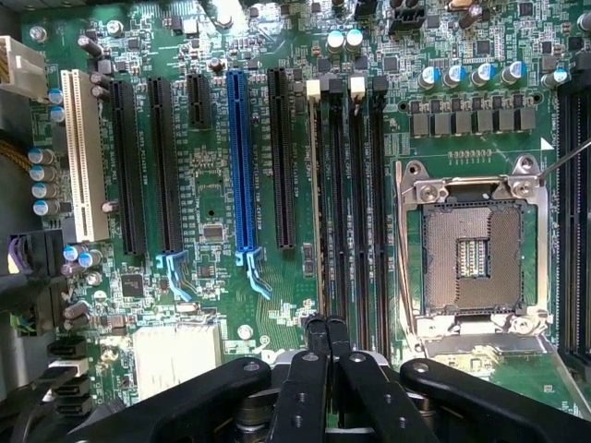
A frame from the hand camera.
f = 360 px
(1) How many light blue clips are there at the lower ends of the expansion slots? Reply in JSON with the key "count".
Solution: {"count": 2}
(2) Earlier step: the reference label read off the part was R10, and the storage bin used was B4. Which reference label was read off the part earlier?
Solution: The reference label read earlier was R10.
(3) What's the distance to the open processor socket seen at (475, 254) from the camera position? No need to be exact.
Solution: about 19 cm
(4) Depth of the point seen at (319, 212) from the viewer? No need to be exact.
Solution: about 19 cm
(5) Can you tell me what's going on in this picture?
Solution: A black robotic gripper is held over a green computer motherboard covered in slots, chips and small cylindrical capacitors. On the right is a processor socket in a metal frame, with long memory slots on either side of it. Expansion slots in white, black and blue fill the left half of the board.
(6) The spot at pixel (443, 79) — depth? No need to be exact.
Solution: about 18 cm
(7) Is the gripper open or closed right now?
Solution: The gripper is closed.
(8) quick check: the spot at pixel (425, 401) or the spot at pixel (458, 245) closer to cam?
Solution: the spot at pixel (425, 401)
